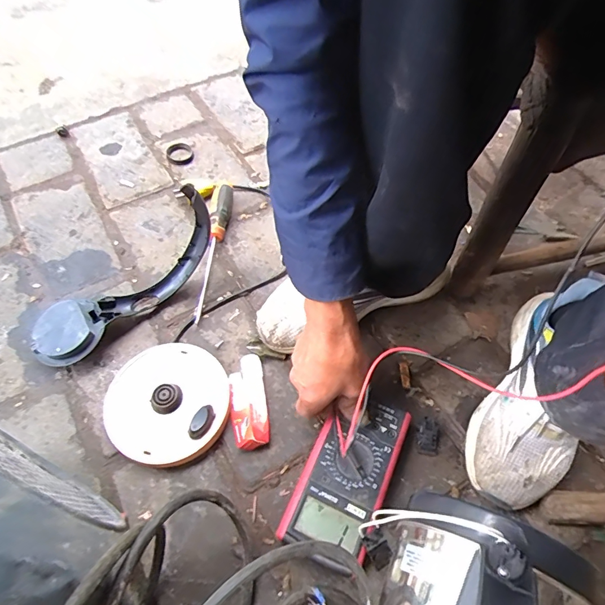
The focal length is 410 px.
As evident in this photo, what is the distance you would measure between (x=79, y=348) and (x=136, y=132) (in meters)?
0.467

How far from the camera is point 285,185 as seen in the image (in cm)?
33.5

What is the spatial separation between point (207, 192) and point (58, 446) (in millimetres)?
423

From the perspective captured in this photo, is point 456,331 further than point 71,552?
Yes

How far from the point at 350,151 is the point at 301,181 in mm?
44

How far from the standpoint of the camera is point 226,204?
65.0 centimetres

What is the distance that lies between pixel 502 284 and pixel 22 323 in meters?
0.694

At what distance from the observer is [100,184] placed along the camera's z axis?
2.335ft

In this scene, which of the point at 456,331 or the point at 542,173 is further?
the point at 456,331

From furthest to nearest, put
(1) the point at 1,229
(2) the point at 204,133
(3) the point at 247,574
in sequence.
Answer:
1. (2) the point at 204,133
2. (1) the point at 1,229
3. (3) the point at 247,574

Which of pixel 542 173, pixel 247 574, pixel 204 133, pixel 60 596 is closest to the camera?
pixel 60 596

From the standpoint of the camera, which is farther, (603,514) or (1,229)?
(1,229)

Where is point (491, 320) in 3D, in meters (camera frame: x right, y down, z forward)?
(0.269, 0.025, 0.583)

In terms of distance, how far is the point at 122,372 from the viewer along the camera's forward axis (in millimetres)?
513

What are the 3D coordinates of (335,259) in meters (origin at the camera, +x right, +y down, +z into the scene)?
(0.028, -0.037, 0.349)

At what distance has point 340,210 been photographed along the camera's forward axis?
0.336 m

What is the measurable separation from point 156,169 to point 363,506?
2.058 ft

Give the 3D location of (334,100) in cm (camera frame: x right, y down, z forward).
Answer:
(2.3, -14.5, 29.5)

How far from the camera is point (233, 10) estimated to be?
186.5 cm

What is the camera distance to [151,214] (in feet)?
2.205

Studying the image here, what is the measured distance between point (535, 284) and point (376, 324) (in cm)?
26.3

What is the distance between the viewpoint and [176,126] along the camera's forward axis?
78.5 centimetres

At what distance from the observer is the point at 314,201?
0.330 meters
